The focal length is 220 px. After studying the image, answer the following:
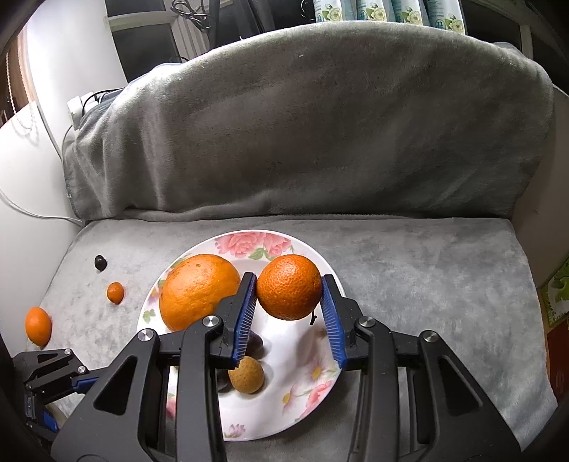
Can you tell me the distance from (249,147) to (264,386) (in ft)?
0.670

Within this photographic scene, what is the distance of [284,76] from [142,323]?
245 mm

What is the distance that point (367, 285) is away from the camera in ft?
0.554

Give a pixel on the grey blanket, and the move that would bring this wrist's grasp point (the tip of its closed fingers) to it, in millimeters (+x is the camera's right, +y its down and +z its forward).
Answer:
[427,270], offset (123, 4, 31)

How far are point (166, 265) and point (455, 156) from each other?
0.334 metres

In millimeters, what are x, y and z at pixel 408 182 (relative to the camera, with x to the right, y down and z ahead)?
(118, -40, 186)

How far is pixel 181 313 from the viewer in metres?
0.122

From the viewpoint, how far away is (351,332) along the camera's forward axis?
0.240ft

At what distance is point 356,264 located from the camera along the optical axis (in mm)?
186

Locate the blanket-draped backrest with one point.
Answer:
(320,124)

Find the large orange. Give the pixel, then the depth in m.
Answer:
(197, 291), 0.127 m

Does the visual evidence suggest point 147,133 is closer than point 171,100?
No

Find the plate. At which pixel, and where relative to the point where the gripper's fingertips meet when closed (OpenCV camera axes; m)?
(320, 387), offset (0.019, 0.058, -0.030)

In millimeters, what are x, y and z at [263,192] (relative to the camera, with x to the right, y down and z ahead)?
(-26, -36, 250)

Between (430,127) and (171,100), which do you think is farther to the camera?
(171,100)

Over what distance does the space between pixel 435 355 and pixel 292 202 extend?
0.690ft

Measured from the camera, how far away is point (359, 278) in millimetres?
176

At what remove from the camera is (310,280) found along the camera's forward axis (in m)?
0.104

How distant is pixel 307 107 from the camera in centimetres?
16.3

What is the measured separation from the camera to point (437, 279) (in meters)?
0.151

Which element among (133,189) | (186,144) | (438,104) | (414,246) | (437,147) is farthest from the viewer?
(133,189)
